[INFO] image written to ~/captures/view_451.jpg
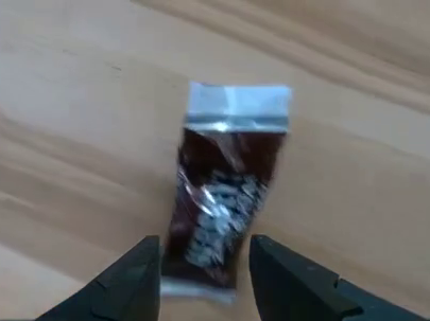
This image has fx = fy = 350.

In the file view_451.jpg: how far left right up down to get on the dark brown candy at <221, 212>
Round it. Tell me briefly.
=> 0 centimeters to the right and 1 centimeter up, then it's aligned.
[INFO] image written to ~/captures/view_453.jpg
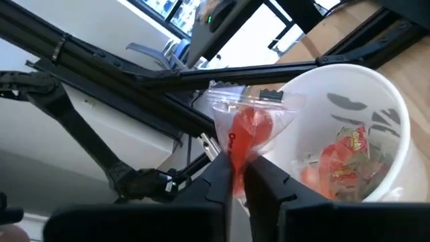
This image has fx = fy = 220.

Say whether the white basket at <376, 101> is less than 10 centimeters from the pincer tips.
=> no
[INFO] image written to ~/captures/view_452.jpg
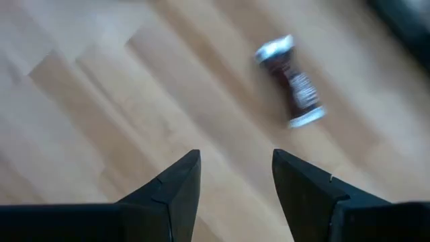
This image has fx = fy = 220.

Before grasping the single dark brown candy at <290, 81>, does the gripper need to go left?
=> no
